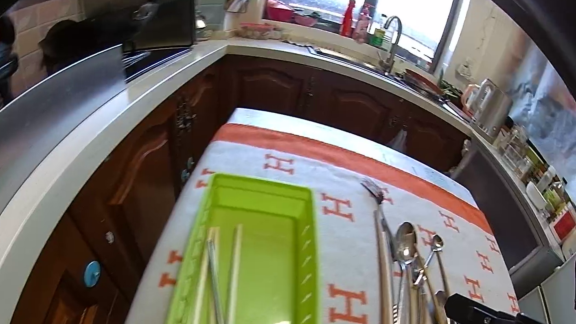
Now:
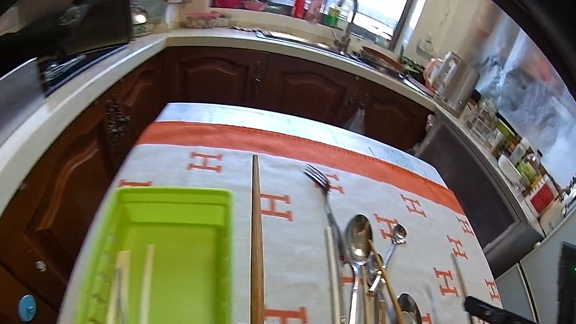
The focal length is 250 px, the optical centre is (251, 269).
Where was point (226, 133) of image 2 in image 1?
[294, 142]
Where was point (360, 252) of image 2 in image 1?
[407, 253]
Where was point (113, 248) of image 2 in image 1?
[207, 222]
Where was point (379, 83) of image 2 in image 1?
[420, 106]
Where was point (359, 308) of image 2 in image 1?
[405, 298]
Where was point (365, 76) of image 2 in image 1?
[408, 98]
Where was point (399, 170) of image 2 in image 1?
[438, 190]
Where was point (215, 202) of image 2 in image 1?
[297, 196]
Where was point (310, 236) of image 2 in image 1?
[368, 235]
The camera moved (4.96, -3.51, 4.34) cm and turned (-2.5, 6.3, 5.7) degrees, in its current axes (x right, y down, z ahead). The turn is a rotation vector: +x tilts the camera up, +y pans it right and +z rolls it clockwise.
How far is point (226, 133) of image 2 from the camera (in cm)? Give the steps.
In image 1: (294, 142)
Lens distortion: too large to triangulate
Depth by eye ≈ 36.5 cm
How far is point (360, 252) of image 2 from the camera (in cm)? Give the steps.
In image 1: (407, 253)
Lens distortion: too large to triangulate
Depth by eye ≈ 26.7 cm
